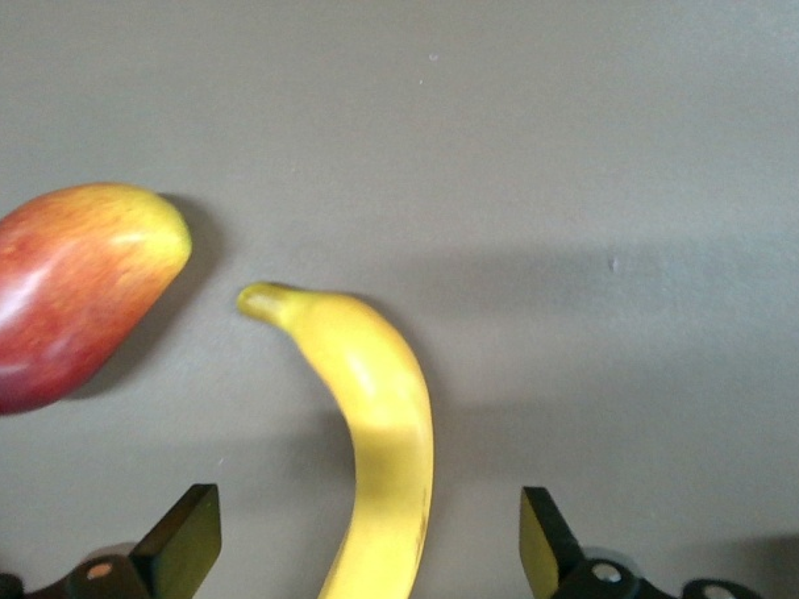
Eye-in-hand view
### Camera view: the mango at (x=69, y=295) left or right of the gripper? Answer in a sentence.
For alignment with the mango at (x=69, y=295), the direction of travel is left.

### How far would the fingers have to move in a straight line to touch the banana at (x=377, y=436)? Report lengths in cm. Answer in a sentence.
Right now, the banana at (x=377, y=436) is 4.5cm from the gripper tips.

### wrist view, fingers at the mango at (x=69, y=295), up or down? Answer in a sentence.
To face the mango at (x=69, y=295) head-on, the arm should shift in its camera frame up.

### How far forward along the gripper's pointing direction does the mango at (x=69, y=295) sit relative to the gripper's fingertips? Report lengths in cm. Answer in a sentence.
The approach depth from the fingertips to the mango at (x=69, y=295) is about 3.0cm.

